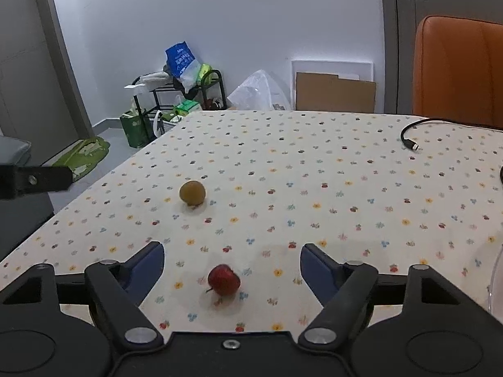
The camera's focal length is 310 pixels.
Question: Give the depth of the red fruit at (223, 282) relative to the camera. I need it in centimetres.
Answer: Roughly 21.4 cm.

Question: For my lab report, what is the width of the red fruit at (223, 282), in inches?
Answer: Probably around 1.0 in.

